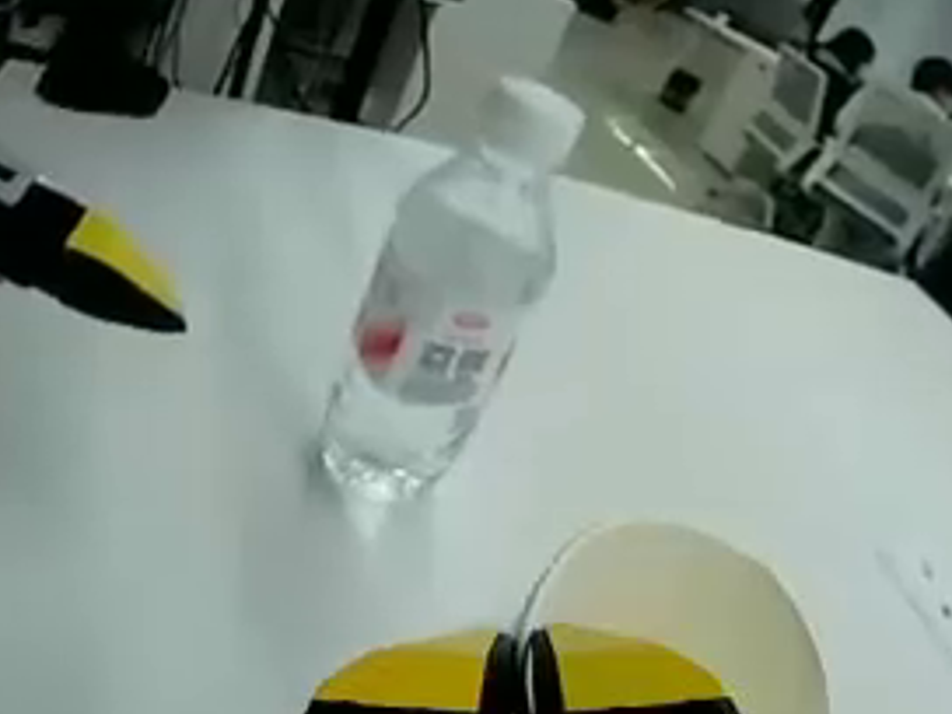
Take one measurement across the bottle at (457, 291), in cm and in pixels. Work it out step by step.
Actual span ~ 5.2 cm
Edge pixels: (378, 261), (522, 317)
Span in pixels = sqrt((522 - 378)**2 + (317 - 261)**2) = 155 px
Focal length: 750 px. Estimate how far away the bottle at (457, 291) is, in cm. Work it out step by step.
Distance = focal length * actual span / span in pixels = 750 * 5.2 / 155 = 25.2 cm
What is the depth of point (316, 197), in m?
0.492
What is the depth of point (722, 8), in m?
4.450
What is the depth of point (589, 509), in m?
0.356
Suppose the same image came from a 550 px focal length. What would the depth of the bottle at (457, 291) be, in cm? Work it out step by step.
Distance = focal length * actual span / span in pixels = 550 * 5.2 / 155 = 18.5 cm
